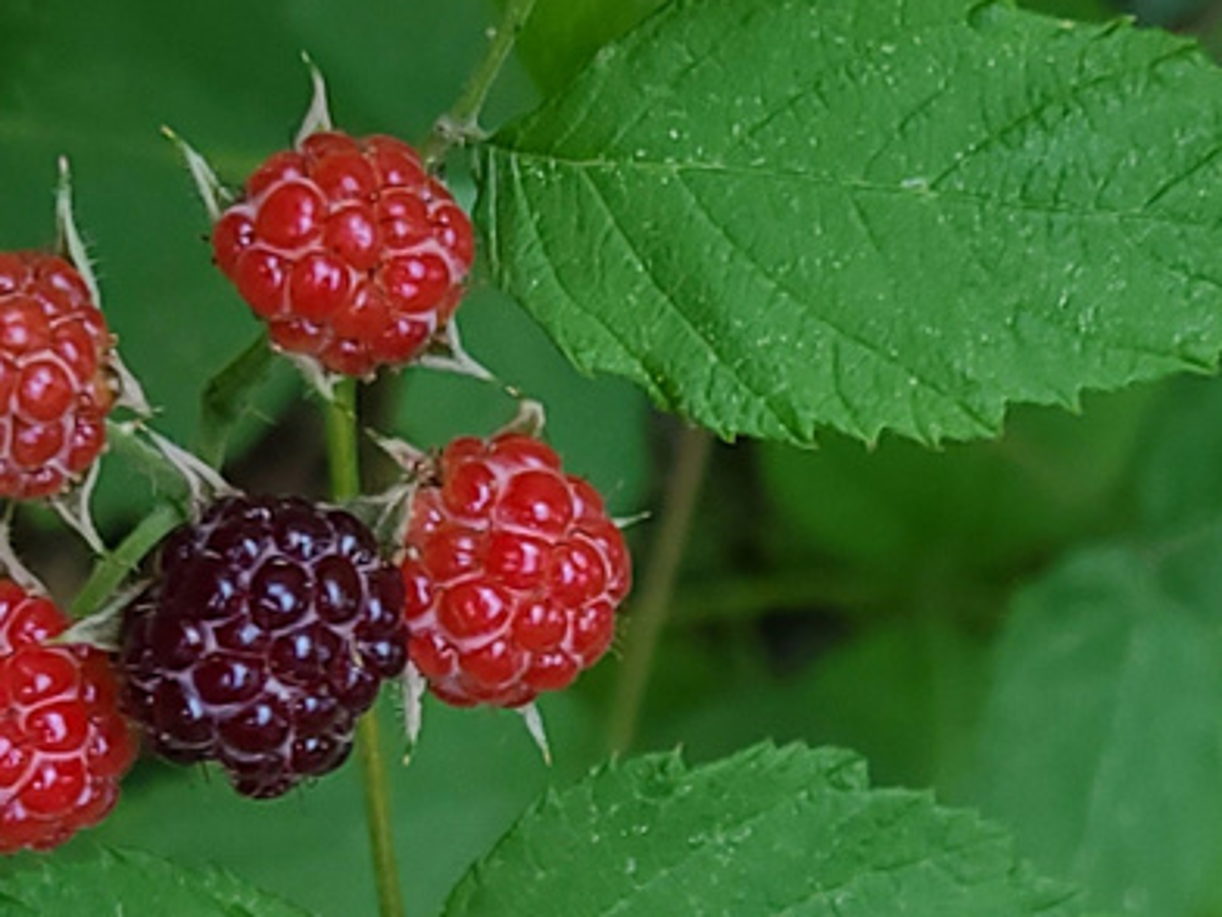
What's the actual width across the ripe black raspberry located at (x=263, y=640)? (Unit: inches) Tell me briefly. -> The real width of the ripe black raspberry located at (x=263, y=640) is roughly 0.5in.
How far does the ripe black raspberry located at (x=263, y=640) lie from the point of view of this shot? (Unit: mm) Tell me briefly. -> From the lens, the ripe black raspberry located at (x=263, y=640) is about 137mm away.
